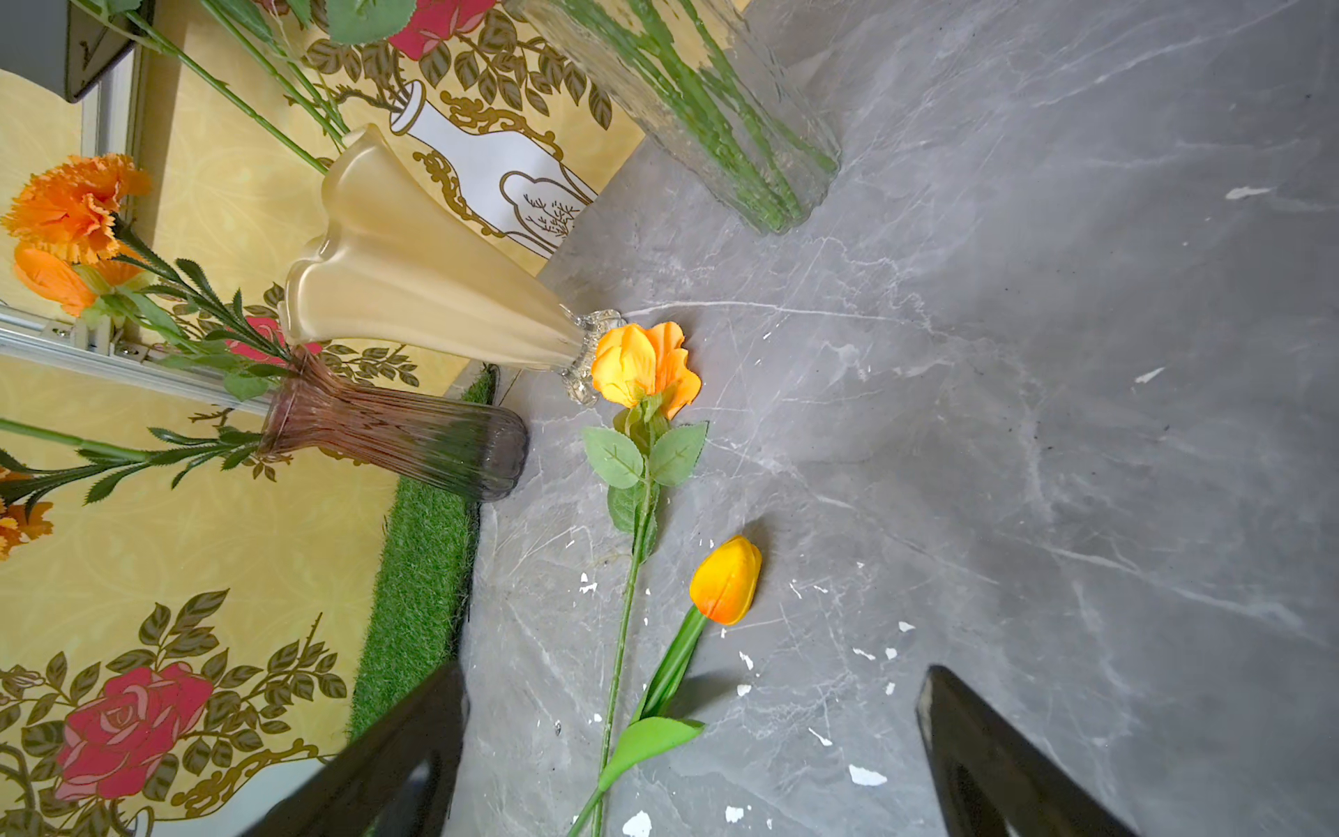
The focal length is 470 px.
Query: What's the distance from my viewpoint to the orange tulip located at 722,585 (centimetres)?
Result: 24.8 centimetres
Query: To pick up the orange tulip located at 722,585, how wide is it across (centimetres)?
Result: 3.1 centimetres
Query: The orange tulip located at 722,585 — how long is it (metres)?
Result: 0.044 metres
